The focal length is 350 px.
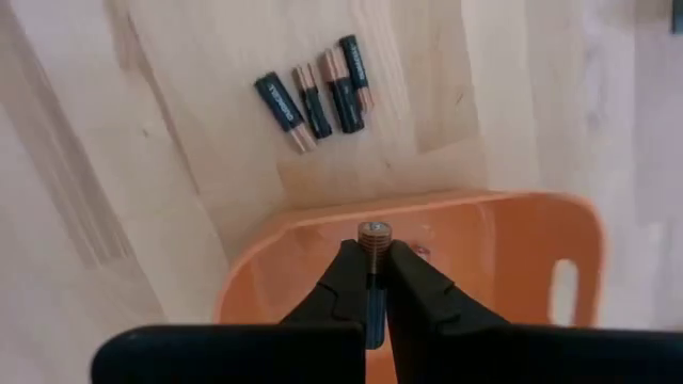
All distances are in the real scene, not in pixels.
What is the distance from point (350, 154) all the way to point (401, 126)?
3.9 centimetres

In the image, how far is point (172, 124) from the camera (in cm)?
19.2

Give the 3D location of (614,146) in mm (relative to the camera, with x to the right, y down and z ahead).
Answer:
(221, -38, 279)

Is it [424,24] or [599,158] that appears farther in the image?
[599,158]

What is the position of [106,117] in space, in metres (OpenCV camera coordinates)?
(-0.127, -0.041, 0.183)

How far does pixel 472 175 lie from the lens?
0.251m

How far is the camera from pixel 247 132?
0.669 ft

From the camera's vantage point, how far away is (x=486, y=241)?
10.35 inches

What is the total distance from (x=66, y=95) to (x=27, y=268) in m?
0.099

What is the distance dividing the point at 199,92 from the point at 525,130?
0.224 meters

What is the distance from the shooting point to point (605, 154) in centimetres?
27.8

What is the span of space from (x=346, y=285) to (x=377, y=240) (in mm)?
25

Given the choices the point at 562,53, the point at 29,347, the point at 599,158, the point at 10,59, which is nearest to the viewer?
the point at 10,59

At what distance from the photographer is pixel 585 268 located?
0.639 feet

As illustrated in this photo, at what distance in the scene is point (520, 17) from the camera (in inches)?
9.11

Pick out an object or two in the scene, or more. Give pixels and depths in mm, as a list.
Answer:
- dark battery (371, 240): 96 mm

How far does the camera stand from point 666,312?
1.135 feet

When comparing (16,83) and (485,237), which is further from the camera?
(485,237)
